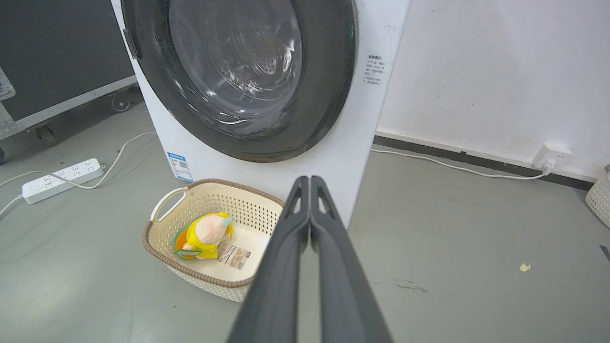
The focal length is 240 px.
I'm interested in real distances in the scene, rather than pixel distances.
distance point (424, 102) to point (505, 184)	45.8 centimeters
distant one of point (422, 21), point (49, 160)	Point (49, 160)
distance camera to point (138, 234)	66.9 centimeters
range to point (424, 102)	91.2 centimeters
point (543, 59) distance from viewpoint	70.8 centimeters
